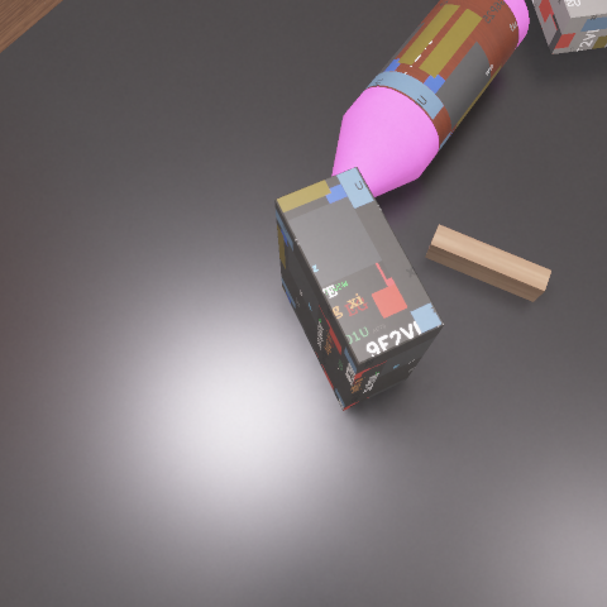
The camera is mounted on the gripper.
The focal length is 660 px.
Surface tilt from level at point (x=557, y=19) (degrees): 90
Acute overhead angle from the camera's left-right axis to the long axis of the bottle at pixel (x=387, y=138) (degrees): 54
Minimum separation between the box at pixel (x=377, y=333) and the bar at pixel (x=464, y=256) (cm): 5.4
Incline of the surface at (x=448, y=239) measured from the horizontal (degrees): 0
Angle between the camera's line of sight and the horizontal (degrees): 71
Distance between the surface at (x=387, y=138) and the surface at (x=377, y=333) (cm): 16.6
